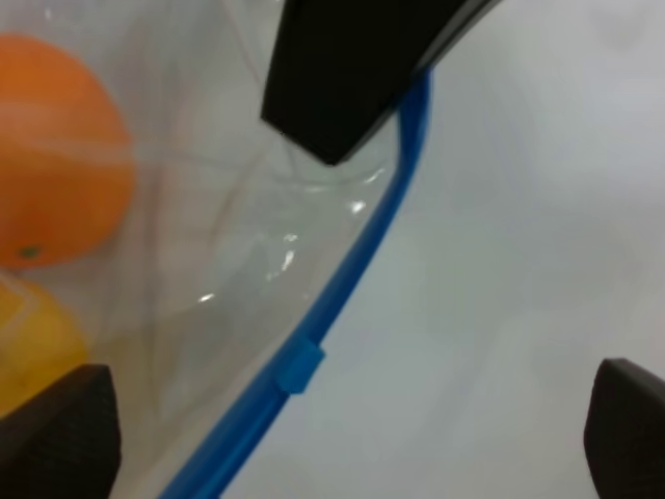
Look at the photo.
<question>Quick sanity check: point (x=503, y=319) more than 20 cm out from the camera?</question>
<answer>Yes.</answer>
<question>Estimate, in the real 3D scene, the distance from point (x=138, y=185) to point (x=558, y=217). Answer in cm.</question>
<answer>roughly 17.3 cm</answer>
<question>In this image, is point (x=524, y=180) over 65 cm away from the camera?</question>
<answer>No.</answer>
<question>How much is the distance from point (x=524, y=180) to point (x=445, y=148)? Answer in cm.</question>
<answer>About 3.7 cm.</answer>
